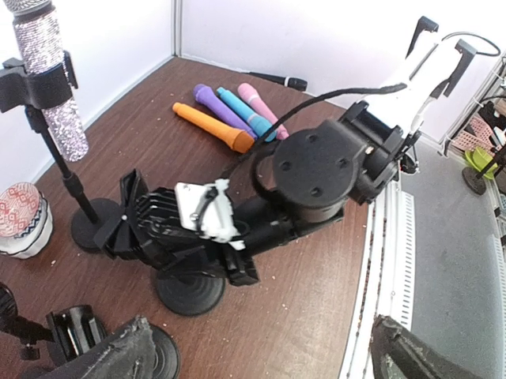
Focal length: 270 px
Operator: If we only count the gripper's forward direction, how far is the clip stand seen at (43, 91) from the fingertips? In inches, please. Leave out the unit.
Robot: 5.2
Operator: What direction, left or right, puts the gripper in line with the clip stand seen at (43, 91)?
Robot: left
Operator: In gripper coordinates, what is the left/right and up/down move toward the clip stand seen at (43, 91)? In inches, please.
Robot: 7.9 to the left, 4.1 up
